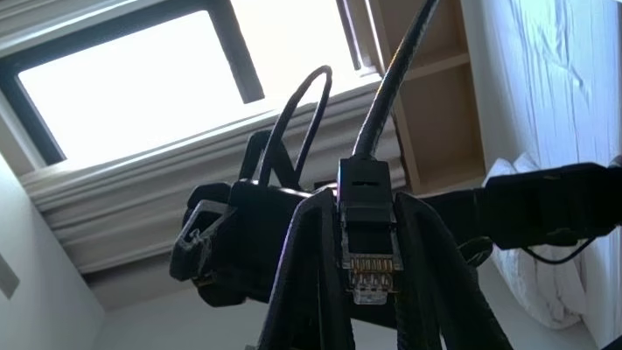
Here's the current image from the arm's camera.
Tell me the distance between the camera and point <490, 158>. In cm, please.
268 cm
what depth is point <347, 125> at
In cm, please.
271 cm
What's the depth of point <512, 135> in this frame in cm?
227 cm
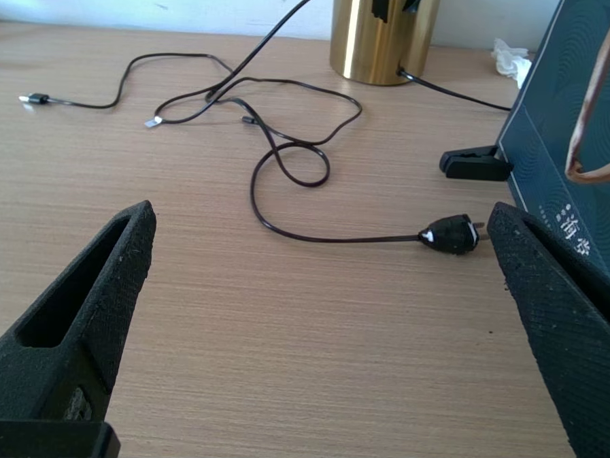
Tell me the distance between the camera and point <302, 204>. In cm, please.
40 cm
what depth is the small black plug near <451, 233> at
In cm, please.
36 cm
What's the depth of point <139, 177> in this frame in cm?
41 cm
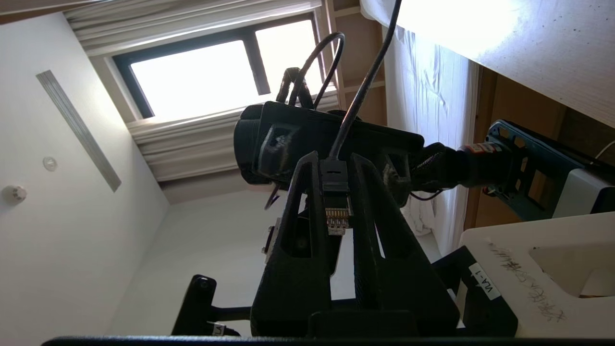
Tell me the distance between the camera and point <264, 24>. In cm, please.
240 cm
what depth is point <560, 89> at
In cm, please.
43 cm
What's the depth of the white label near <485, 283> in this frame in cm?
28 cm
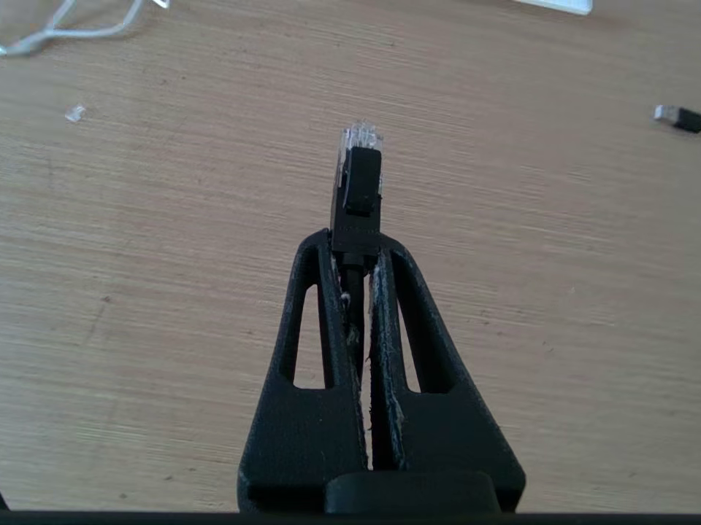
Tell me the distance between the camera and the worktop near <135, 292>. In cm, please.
26 cm
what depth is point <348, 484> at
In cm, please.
6 cm
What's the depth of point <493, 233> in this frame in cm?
31 cm
